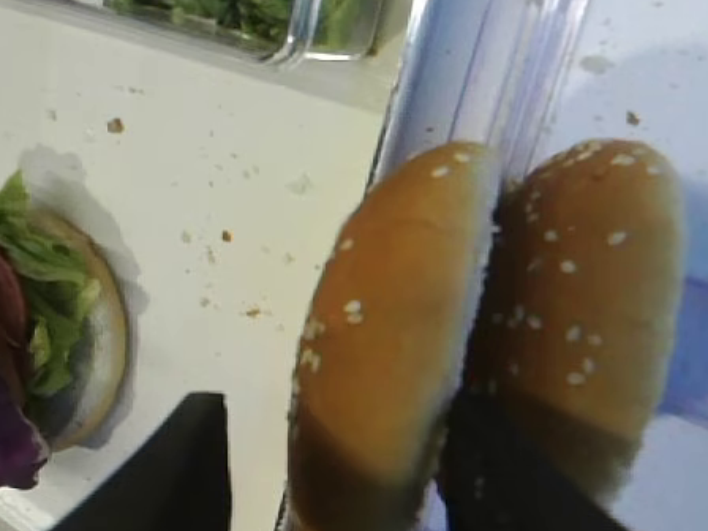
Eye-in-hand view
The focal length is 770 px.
Range to pixel (400, 384)?
a: 240 millimeters
b: 501 millimeters
c: 115 millimeters
d: 1049 millimeters
c
Estimate the real-world distance between pixel (595, 291) and pixel (226, 30).
a: 141 millimeters
b: 218 millimeters
a
Distance of pixel (226, 30) from the lens?
a: 220 millimeters
b: 468 millimeters
c: 103 millimeters
d: 48 millimeters
a
Work out how far pixel (94, 332) is from pixel (217, 313).
a: 46 millimeters
b: 85 millimeters
a
Is pixel (547, 403) farther from the camera than pixel (525, 89)?
a: Yes
b: No
b
Which is farther away in this picture, pixel (595, 291) or pixel (217, 313)?
a: pixel (595, 291)
b: pixel (217, 313)
b
Distance, pixel (525, 89) to pixel (400, 384)?
a: 120 millimeters
b: 81 millimeters
c: 177 millimeters
a
